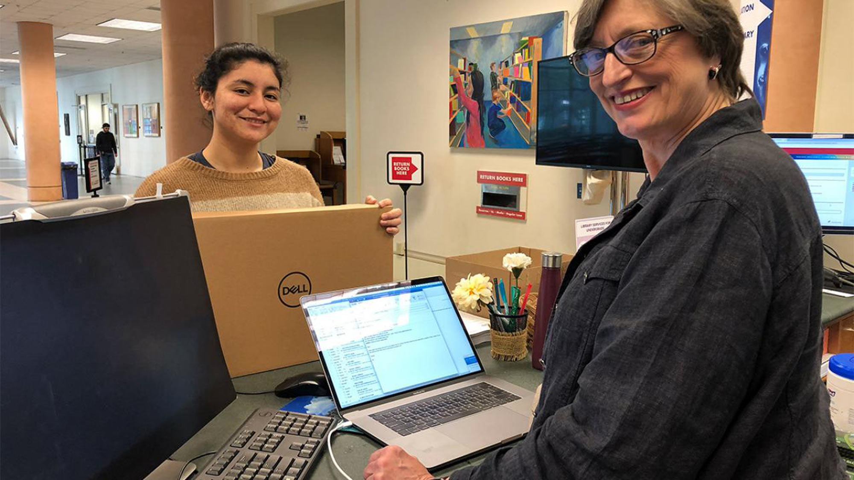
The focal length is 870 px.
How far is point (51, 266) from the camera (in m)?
1.06
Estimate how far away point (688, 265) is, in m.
1.01
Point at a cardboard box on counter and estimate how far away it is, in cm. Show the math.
Pixel: (283, 275)
Opposite edges: (217, 319), (387, 208)
Apparent size = √((387 - 217)² + (319 - 208)²) = 203 px
True size ≈ 38.0 cm
Depth = focal length · true size / apparent size = 870 · 38.0 / 203 = 162.9 cm
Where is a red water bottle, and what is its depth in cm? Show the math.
Pixel: (545, 303)
Opposite edges: (534, 367), (553, 252)
Apparent size = √((553 - 534)² + (367 - 252)²) = 117 px
True size ≈ 21.6 cm
Depth = focal length · true size / apparent size = 870 · 21.6 / 117 = 160.6 cm
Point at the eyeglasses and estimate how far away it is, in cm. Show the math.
Pixel: (621, 50)
Opposite edges: (573, 67), (682, 29)
Apparent size = √((682 - 573)² + (67 - 29)²) = 115 px
True size ≈ 15.5 cm
Depth = focal length · true size / apparent size = 870 · 15.5 / 115 = 117.3 cm
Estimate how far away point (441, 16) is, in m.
3.84
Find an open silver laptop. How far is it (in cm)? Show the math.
Pixel: (412, 370)
Opposite edges: (306, 295), (504, 442)
Apparent size = √((504 - 306)² + (442 - 295)²) = 247 px
True size ≈ 42.1 cm
Depth = focal length · true size / apparent size = 870 · 42.1 / 247 = 148.3 cm
